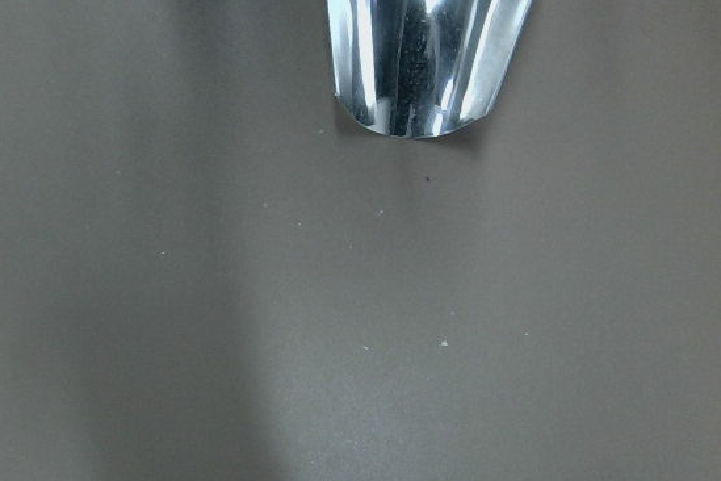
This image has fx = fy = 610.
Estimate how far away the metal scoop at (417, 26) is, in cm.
26.0
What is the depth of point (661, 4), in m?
0.285
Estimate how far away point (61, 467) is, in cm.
30.2
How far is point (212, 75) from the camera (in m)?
0.289
